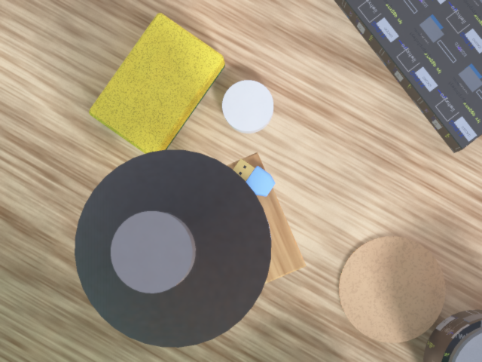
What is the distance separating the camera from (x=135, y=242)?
359 mm

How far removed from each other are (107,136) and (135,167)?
428 mm

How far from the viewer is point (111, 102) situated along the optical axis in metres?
0.814

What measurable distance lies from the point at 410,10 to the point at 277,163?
16.9cm

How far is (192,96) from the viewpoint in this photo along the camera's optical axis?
81.3cm

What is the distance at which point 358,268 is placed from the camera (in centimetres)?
83.5

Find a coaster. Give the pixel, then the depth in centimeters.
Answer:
[392,289], 83.3 centimeters

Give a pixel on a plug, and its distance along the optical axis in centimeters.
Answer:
(255, 177), 66.3 centimeters

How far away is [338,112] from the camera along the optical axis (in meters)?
0.846

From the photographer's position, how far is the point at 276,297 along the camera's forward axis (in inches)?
33.05

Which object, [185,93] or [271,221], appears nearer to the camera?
[271,221]

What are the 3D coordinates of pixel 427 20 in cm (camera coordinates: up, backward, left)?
(13.2, -80.9, -15.3)

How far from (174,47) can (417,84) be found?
20.3cm

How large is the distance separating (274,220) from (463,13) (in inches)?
10.59

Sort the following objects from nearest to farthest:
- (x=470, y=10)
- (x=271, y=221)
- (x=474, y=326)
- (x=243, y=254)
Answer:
(x=243, y=254) < (x=271, y=221) < (x=474, y=326) < (x=470, y=10)

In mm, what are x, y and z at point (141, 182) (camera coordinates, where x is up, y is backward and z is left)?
(-1, -412, 42)

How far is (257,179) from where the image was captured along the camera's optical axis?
2.174ft

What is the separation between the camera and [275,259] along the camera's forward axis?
668mm

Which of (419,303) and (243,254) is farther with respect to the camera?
(419,303)
